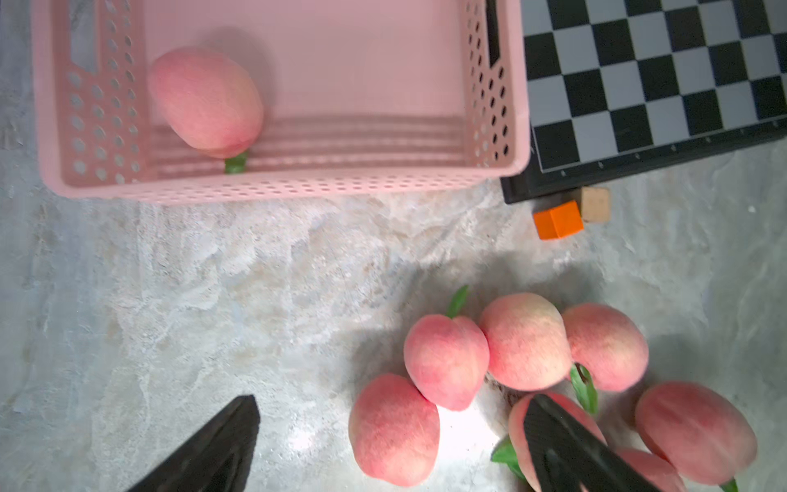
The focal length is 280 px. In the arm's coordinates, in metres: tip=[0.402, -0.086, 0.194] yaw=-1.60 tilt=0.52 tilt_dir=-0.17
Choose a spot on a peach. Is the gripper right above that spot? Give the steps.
Peach: at (394, 421)
Spot straight below the gripper: (373, 311)
Error right in the picture ≈ 0.015 m
Error up in the picture ≈ -0.072 m
Picture right, in the arm's axes = (cos(yaw), sin(yaw)) = (cos(-1.60), sin(-1.60)) = (-0.029, -1.000)
Picture up, in the arm's axes = (-sin(yaw), cos(yaw)) = (1.000, -0.029)
Move = error right × picture right + error up × picture up = 0.015 × (-0.029, -1.000) + (-0.072) × (1.000, -0.029) = (-0.072, -0.013) m
Target = tip + move = (0.402, -0.086) + (-0.072, -0.013) = (0.330, -0.099) m
Length of the move = √((-0.072)² + (-0.013)²) = 0.073 m
Lined up (within 0.02 m)? 0.073 ≥ 0.02, so no
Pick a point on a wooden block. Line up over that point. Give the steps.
Wooden block: at (594, 197)
Spot straight below the gripper: (373, 311)
Error right in the picture ≈ 0.222 m
Error up in the picture ≈ 0.108 m
Picture right, in the arm's axes = (cos(yaw), sin(yaw)) = (cos(-1.60), sin(-1.60)) = (-0.029, -1.000)
Picture up, in the arm's axes = (-sin(yaw), cos(yaw)) = (1.000, -0.029)
Move = error right × picture right + error up × picture up = 0.222 × (-0.029, -1.000) + 0.108 × (1.000, -0.029) = (0.102, -0.225) m
Target = tip + move = (0.402, -0.086) + (0.102, -0.225) = (0.504, -0.311) m
Length of the move = √(0.102² + (-0.225)²) = 0.247 m
Already lined up (within 0.02 m)? 0.247 ≥ 0.02, so no
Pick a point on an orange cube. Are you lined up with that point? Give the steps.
Orange cube: at (558, 222)
Spot straight below the gripper: (373, 311)
Error right in the picture ≈ 0.185 m
Error up in the picture ≈ 0.083 m
Picture right, in the arm's axes = (cos(yaw), sin(yaw)) = (cos(-1.60), sin(-1.60)) = (-0.029, -1.000)
Picture up, in the arm's axes = (-sin(yaw), cos(yaw)) = (1.000, -0.029)
Move = error right × picture right + error up × picture up = 0.185 × (-0.029, -1.000) + 0.083 × (1.000, -0.029) = (0.078, -0.187) m
Target = tip + move = (0.402, -0.086) + (0.078, -0.187) = (0.480, -0.273) m
Length of the move = √(0.078² + (-0.187)²) = 0.203 m
Lined up (within 0.02 m)? 0.203 ≥ 0.02, so no
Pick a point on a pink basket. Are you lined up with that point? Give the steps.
Pink basket: at (392, 108)
Spot straight below the gripper: (373, 311)
Error right in the picture ≈ 0.020 m
Error up in the picture ≈ 0.196 m
Picture right, in the arm's axes = (cos(yaw), sin(yaw)) = (cos(-1.60), sin(-1.60)) = (-0.029, -1.000)
Picture up, in the arm's axes = (-sin(yaw), cos(yaw)) = (1.000, -0.029)
Move = error right × picture right + error up × picture up = 0.020 × (-0.029, -1.000) + 0.196 × (1.000, -0.029) = (0.195, -0.026) m
Target = tip + move = (0.402, -0.086) + (0.195, -0.026) = (0.597, -0.112) m
Length of the move = √(0.195² + (-0.026)²) = 0.197 m
Lined up (within 0.02 m)? 0.197 ≥ 0.02, so no
